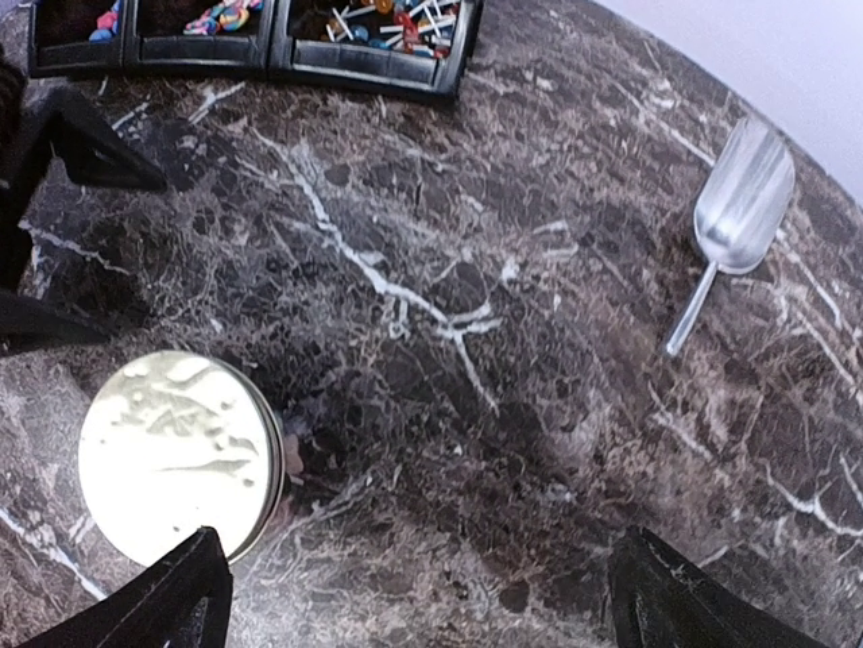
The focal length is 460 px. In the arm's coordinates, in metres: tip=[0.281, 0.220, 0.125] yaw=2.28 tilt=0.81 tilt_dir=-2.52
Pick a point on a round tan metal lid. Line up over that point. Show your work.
Round tan metal lid: at (181, 446)
Spot straight below the gripper: (398, 523)
Gap right in the image ≈ -0.080 m
Gap up in the image ≈ 0.027 m
Image right, in the arm's axes = (cos(yaw), sin(yaw)) = (cos(2.28), sin(2.28)) = (-0.651, 0.759)
Image up, in the arm's axes = (-sin(yaw), cos(yaw)) = (-0.759, -0.651)
Move = gap right · image right + gap up · image up = -0.080 · (-0.651, 0.759) + 0.027 · (-0.759, -0.651) = (0.032, -0.078) m
Target = tip + move = (0.281, 0.220) + (0.032, -0.078) = (0.313, 0.142) m
Distance to move = √(0.032² + (-0.078)²) = 0.084 m
Lined up to begin with (within 0.02 m)? 0.084 ≥ 0.02, so no
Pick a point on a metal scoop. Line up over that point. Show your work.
Metal scoop: at (745, 199)
Spot straight below the gripper: (398, 523)
Gap right in the image ≈ 0.210 m
Gap up in the image ≈ 0.170 m
Image right, in the arm's axes = (cos(yaw), sin(yaw)) = (cos(2.28), sin(2.28)) = (-0.651, 0.759)
Image up, in the arm's axes = (-sin(yaw), cos(yaw)) = (-0.759, -0.651)
Move = gap right · image right + gap up · image up = 0.210 · (-0.651, 0.759) + 0.170 · (-0.759, -0.651) = (-0.266, 0.049) m
Target = tip + move = (0.281, 0.220) + (-0.266, 0.049) = (0.015, 0.269) m
Distance to move = √((-0.266)² + 0.049²) = 0.270 m
Lined up to begin with (within 0.02 m)? 0.270 ≥ 0.02, so no
